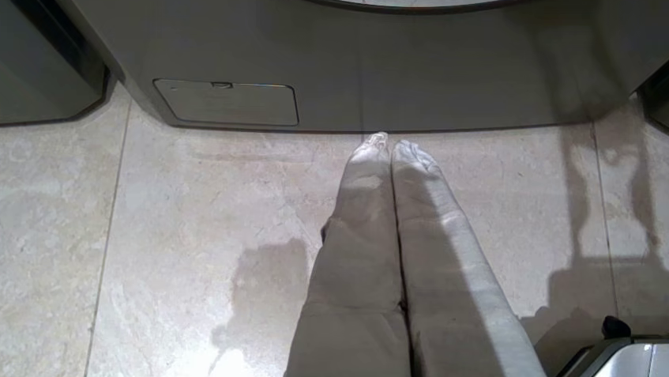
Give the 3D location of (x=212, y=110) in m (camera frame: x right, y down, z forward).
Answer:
(-0.154, -0.098, 0.651)

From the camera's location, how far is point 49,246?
0.683 meters

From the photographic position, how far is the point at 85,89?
68.1 centimetres

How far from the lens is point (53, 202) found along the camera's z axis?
699mm

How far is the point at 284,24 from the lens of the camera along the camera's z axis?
473mm

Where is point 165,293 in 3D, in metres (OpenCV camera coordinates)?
(-0.217, 0.135, 0.667)

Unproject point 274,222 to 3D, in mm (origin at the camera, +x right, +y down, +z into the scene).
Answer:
(-81, 45, 694)

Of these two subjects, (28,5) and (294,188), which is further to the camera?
(294,188)

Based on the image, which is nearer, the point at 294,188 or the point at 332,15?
the point at 332,15

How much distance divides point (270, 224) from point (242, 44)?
0.264 m

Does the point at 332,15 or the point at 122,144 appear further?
the point at 122,144

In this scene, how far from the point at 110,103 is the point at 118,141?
59 mm

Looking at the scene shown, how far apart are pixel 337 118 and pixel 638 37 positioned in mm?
346

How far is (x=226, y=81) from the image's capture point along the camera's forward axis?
0.582 m

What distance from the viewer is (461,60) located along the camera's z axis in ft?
1.759

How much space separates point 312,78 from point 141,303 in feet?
1.180

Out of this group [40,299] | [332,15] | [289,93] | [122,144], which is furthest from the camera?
[122,144]

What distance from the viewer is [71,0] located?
463 mm

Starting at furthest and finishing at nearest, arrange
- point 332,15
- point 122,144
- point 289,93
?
point 122,144
point 289,93
point 332,15

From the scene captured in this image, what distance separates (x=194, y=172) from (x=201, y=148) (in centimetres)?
3.6

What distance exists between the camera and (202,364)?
2.104 feet

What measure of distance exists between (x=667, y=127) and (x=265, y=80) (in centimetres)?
56.2

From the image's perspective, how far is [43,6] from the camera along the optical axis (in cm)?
55.6
